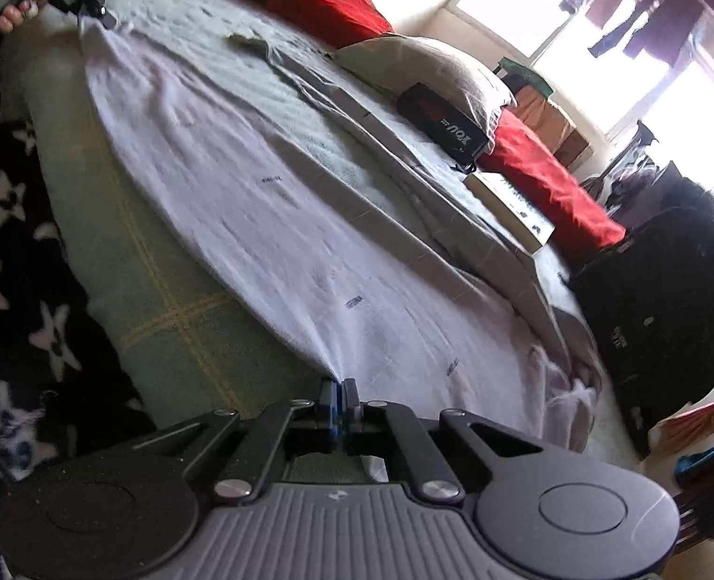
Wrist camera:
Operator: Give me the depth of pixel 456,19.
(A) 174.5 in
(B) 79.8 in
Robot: (B) 79.8 in
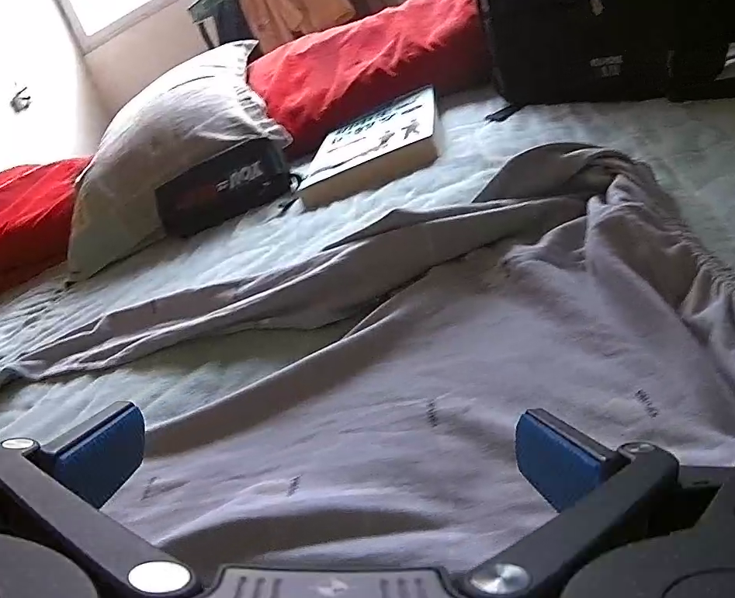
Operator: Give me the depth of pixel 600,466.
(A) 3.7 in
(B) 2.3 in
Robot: (A) 3.7 in
